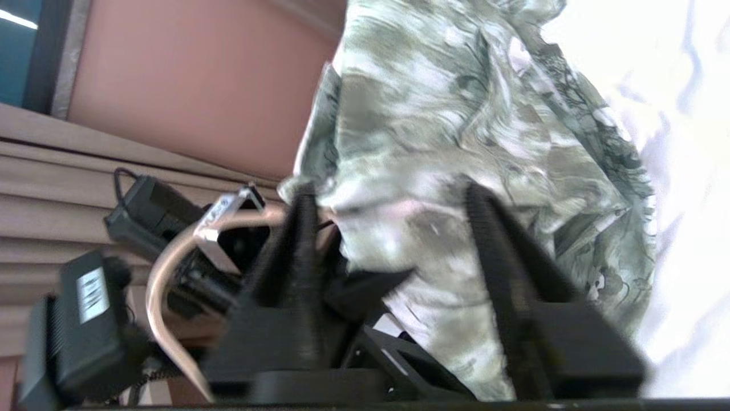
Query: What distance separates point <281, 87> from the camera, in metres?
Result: 1.60 meters
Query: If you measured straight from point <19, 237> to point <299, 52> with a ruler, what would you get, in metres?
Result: 1.19 meters
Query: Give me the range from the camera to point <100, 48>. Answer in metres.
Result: 1.23 meters
